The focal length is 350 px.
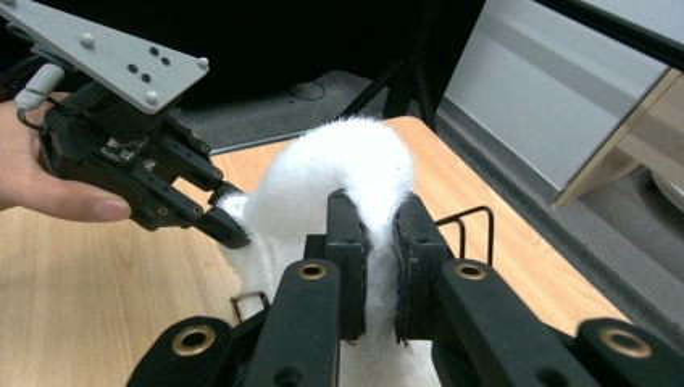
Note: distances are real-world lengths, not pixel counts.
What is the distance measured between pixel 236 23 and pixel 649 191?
6.189 feet

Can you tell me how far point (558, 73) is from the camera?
1236mm

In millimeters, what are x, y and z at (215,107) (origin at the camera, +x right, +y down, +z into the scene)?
(-568, -388, 1578)

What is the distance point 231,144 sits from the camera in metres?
1.429

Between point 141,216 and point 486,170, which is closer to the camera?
point 141,216

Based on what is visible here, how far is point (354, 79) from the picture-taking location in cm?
190.3

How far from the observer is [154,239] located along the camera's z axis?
38.1 centimetres

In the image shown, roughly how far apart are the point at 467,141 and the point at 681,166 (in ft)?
2.442

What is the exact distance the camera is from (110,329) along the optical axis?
0.311 m

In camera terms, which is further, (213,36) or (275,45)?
(275,45)

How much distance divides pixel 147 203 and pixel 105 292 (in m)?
0.193

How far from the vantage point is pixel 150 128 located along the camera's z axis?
0.603 feet

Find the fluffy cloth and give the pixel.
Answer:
(339, 162)

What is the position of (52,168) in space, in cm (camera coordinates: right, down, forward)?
(-15.8, -1.3, 19.0)

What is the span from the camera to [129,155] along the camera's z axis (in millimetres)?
199

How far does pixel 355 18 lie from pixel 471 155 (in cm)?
79.8

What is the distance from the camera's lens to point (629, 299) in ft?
3.723
